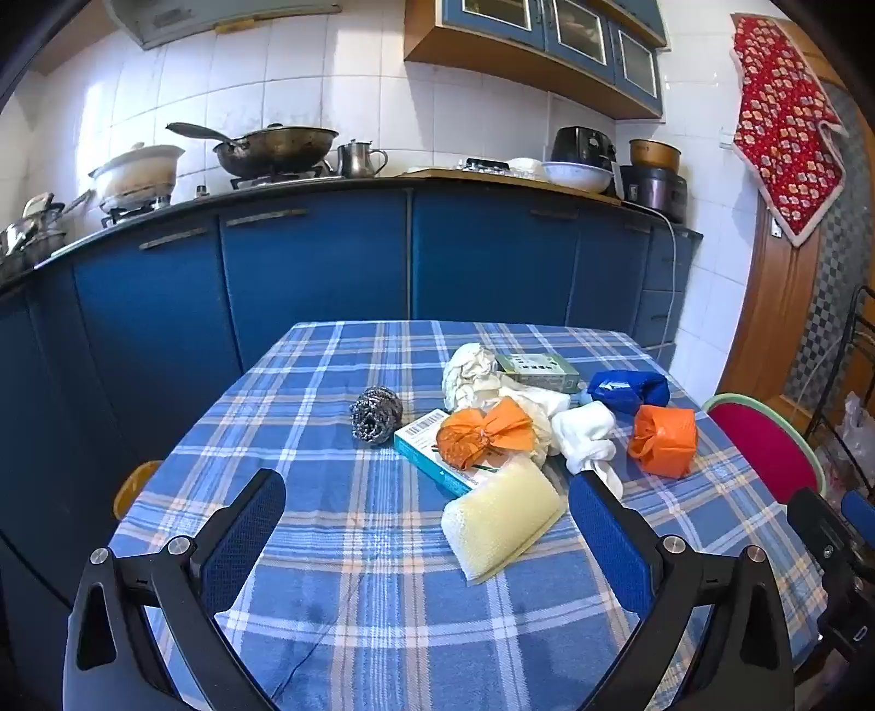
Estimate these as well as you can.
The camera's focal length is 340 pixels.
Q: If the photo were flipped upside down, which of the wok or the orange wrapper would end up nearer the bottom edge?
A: the wok
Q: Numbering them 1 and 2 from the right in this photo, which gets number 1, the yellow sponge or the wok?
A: the yellow sponge
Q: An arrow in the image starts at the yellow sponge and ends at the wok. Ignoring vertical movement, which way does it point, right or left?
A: left
